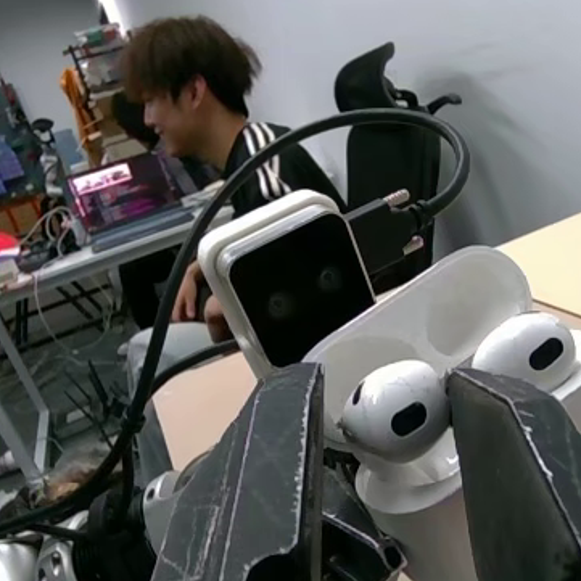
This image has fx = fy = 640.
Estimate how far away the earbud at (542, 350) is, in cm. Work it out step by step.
Physical size: about 1.8 cm
Edge pixels: (489, 334), (575, 361)
Apparent size = sqrt((575 - 489)^2 + (361 - 334)^2) = 90 px
Depth = focal length * physical size / apparent size = 640 * 1.8 / 90 = 12.8 cm
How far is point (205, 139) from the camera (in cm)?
113.9
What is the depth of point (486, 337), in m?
0.14
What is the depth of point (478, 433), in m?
0.09
